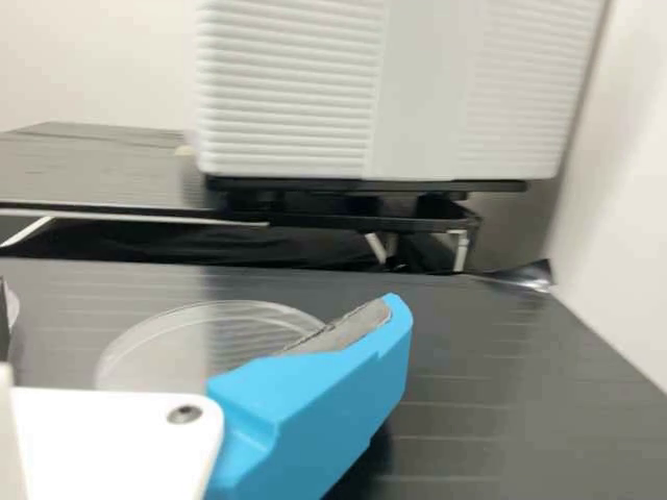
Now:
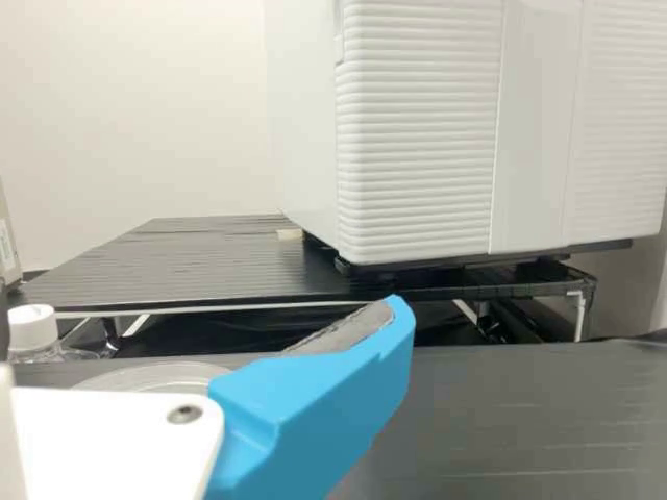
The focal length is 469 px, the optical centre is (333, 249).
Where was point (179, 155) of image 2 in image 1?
[92, 53]
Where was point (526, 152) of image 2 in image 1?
[413, 65]
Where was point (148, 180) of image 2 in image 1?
[55, 78]
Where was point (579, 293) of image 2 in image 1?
[462, 232]
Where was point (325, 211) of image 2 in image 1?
[192, 115]
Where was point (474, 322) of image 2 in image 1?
[382, 261]
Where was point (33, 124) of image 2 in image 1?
out of view
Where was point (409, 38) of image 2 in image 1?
out of view
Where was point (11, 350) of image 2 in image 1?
out of view
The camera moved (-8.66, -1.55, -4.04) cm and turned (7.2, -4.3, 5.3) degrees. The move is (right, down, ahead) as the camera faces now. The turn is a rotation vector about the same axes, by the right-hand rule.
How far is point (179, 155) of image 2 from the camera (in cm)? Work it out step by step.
Match in image 1: (92, 53)
Lens distortion: small
With the camera's turn undone = (92, 53) rotated by (-7.2, 4.3, -5.3) degrees = (130, 144)
Disparity in x = 130 − 179 = -49 px
Pixels from centre = 130 − 333 = -203 px
Depth = (focal length × move right − pixels from centre × move ahead) ÷ disparity = (469 × (-8.66) − (-203) × (-4.04)) ÷ (-49) = (-4061.54 − 820.12) ÷ (-49) = -4881.66 ÷ (-49) = 99.6 cm
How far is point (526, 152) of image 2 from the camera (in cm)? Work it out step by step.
Match in image 1: (413, 65)
Lens distortion: small
With the camera's turn undone = (413, 65) rotated by (-7.2, 4.3, -5.3) degrees = (431, 120)
Disparity in x = 431 − 526 = -95 px
Pixels from centre = 431 − 333 = 98 px
Depth = (focal length × move right − pixels from centre × move ahead) ÷ disparity = (469 × (-8.66) − 98 × (-4.04)) ÷ (-95) = (-4061.54 − (-395.92)) ÷ (-95) = -3665.62 ÷ (-95) = 38.6 cm
